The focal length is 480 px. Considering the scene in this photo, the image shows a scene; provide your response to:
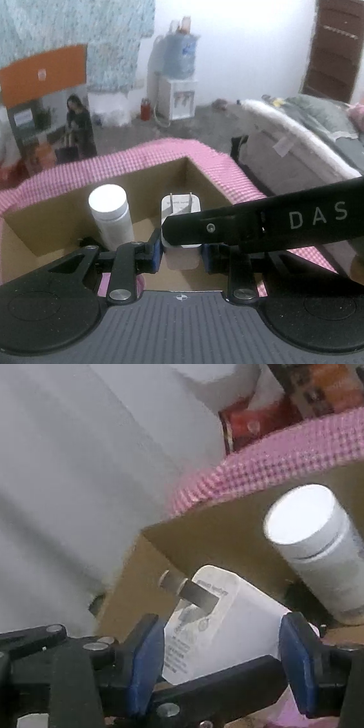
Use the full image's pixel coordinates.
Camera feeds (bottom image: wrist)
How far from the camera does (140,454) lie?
1494 mm

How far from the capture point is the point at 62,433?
1.32 meters

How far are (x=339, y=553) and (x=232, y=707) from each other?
18.4 centimetres

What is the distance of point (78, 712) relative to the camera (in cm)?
7.3

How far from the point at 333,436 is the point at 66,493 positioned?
1.00 m

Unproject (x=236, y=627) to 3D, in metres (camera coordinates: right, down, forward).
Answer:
(0.015, 0.023, 0.135)

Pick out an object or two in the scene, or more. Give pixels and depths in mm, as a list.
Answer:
- adapter (220, 626): 133 mm

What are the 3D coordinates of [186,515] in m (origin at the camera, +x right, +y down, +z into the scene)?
(0.003, -0.024, 0.371)

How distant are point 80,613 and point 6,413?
59.3cm

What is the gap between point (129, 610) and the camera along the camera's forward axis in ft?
1.23

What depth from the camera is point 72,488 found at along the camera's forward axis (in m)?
1.34

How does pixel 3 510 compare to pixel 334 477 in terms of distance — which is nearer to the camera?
pixel 334 477

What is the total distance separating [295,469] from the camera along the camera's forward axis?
477 millimetres

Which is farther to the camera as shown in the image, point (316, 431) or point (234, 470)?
point (234, 470)

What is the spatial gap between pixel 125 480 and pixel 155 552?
1.05 metres

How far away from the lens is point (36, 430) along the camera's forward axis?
1269 millimetres

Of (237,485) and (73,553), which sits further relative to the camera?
(73,553)

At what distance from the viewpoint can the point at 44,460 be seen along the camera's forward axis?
128.4cm
